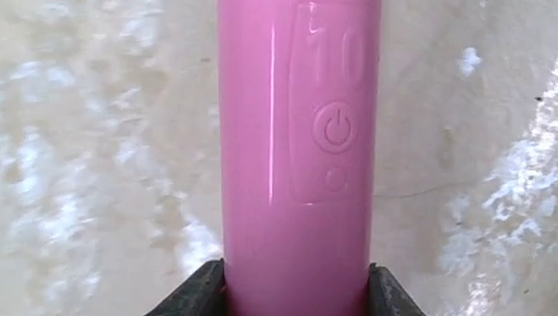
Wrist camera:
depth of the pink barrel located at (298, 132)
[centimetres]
approx. 12 cm
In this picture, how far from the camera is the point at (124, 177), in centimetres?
approx. 22 cm
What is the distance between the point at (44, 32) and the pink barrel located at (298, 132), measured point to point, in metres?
approx. 0.14 m
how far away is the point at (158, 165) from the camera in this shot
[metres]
approx. 0.22 m
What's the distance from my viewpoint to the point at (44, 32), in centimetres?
approx. 22 cm
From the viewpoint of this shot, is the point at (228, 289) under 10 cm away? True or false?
false
